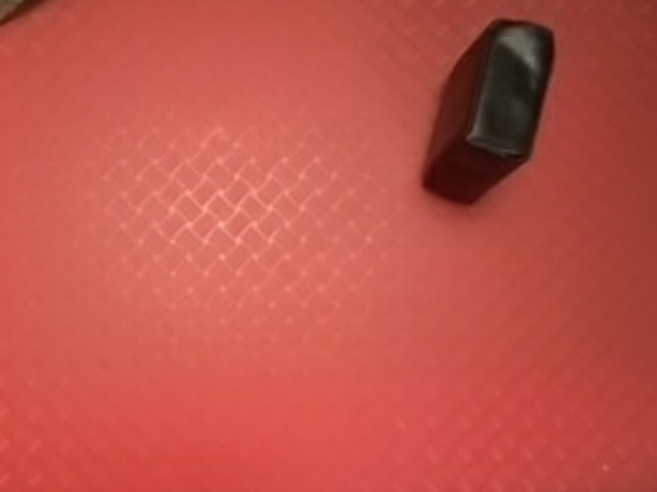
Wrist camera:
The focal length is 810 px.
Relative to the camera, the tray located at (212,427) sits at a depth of 26.9cm.
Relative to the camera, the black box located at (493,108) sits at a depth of 26.4cm.
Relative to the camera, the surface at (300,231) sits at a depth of 28.7cm.
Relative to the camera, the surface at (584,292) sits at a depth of 29.8cm.
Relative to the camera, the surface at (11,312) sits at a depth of 26.6cm.
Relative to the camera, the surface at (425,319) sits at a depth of 28.7cm.
